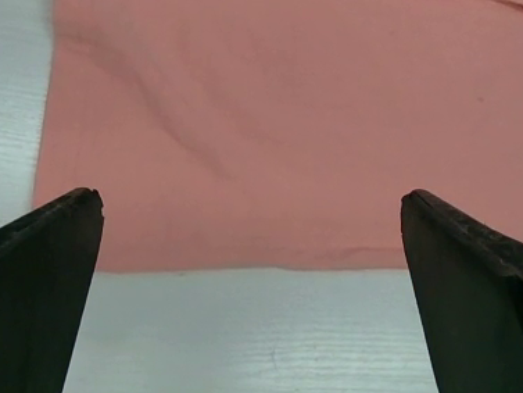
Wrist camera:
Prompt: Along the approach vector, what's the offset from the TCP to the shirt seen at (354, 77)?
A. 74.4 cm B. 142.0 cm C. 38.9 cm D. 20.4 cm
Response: D. 20.4 cm

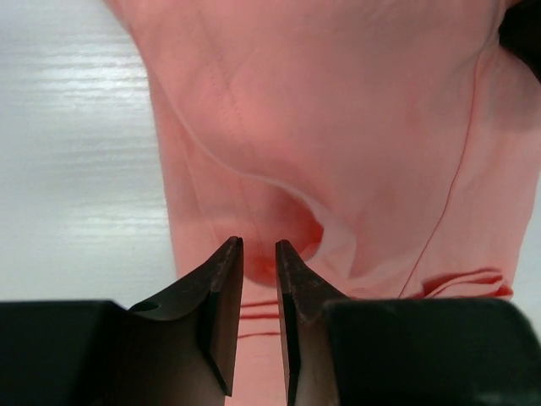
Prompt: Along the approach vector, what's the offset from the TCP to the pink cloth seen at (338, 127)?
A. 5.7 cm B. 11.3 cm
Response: A. 5.7 cm

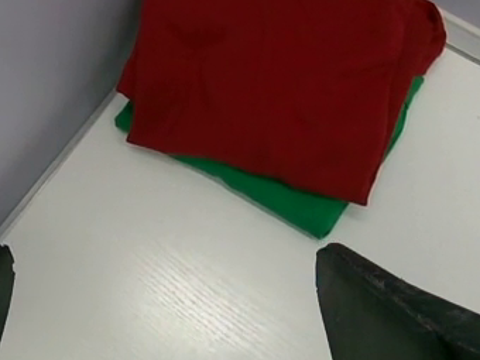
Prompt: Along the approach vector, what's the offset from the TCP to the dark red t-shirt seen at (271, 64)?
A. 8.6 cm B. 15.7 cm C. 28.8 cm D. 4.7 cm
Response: C. 28.8 cm

